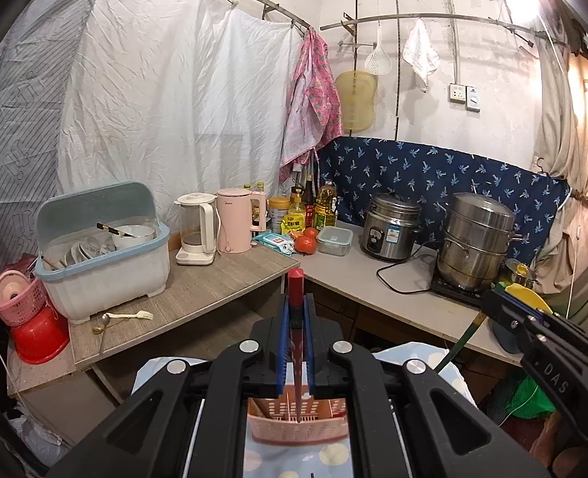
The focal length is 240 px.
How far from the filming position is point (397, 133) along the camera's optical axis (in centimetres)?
113.6

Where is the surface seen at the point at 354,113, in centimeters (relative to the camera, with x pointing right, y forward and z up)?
(35.9, 125.1, 74.7)

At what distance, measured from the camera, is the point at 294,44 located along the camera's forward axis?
3.215 ft

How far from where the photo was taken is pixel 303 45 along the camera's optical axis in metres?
1.030

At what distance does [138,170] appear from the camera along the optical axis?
663mm

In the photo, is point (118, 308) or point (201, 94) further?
point (201, 94)

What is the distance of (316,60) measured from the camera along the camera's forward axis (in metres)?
1.103

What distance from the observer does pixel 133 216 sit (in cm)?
62.2

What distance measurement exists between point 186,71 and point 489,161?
1.315 m

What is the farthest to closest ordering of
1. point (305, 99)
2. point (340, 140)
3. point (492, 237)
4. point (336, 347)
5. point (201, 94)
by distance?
1. point (340, 140)
2. point (305, 99)
3. point (201, 94)
4. point (492, 237)
5. point (336, 347)

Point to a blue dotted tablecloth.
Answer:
(307,463)

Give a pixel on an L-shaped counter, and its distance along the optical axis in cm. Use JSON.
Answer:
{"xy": [202, 289], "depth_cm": 66.8}

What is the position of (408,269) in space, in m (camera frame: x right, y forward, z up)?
(0.486, 0.929, -0.130)

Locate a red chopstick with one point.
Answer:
(295, 285)

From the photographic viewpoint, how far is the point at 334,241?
996 mm

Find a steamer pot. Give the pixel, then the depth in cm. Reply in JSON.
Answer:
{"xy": [475, 241], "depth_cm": 62.7}

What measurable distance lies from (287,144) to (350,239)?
1.952 feet

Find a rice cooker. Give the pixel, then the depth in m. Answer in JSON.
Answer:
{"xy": [390, 227], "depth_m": 0.915}

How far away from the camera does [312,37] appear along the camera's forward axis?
1.025m

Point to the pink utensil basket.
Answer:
(297, 424)

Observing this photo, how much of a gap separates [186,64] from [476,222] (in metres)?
1.135

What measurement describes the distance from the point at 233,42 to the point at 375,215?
1.001 meters
